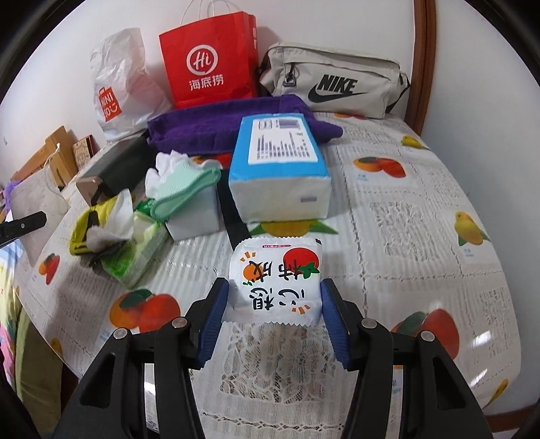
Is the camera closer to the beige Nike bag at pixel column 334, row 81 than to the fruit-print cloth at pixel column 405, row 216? No.
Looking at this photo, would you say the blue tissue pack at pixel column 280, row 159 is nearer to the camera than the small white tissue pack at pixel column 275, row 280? No.
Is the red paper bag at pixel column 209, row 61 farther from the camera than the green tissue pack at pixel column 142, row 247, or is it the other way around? red paper bag
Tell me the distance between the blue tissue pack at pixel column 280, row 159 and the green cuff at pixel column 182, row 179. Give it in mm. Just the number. 91
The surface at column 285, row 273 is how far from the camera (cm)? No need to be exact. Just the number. 12
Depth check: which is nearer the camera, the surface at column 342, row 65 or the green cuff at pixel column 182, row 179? green cuff at pixel column 182, row 179
